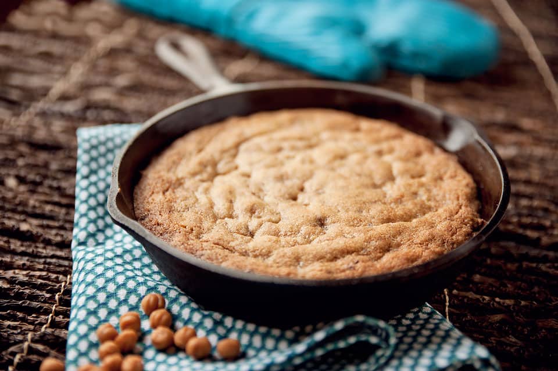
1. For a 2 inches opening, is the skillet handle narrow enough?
Yes.
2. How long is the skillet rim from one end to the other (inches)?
7
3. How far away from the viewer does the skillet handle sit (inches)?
24
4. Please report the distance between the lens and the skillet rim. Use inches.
14
